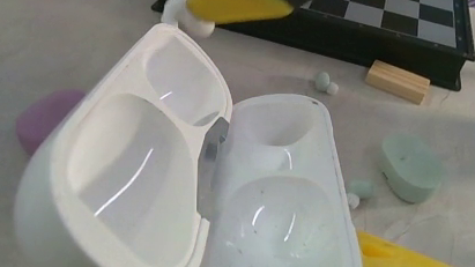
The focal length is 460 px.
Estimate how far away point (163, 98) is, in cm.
7.8
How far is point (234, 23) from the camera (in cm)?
50.6
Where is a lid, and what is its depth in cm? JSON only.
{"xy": [111, 210], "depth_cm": 5.4}
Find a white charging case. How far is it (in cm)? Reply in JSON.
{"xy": [164, 188], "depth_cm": 6.1}
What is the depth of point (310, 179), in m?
0.070
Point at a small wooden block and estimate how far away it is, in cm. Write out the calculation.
Pixel: (385, 78)
Edges: (370, 70), (426, 92)
Size in the image = sqrt((426 - 370)^2 + (92 - 70)^2) = 60 px
Physical size: about 5.9 cm
Depth = focal length * physical size / size in the image = 460 * 5.9 / 60 = 45.2 cm
